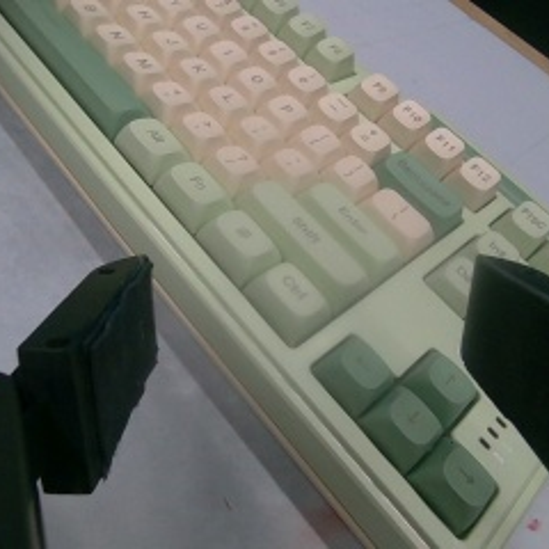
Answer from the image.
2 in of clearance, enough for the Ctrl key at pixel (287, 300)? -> yes
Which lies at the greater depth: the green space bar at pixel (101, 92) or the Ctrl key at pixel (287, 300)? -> the green space bar
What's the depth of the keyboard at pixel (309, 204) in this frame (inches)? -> 6.7 in
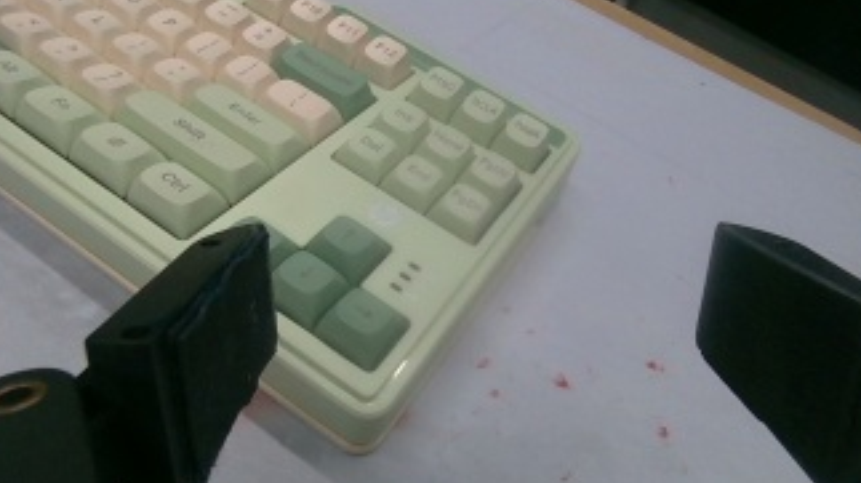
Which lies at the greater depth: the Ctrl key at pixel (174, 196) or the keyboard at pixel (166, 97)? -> the keyboard
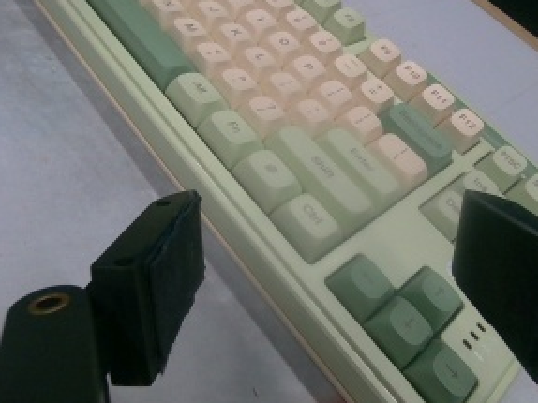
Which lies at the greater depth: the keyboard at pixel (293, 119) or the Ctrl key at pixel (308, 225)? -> the keyboard
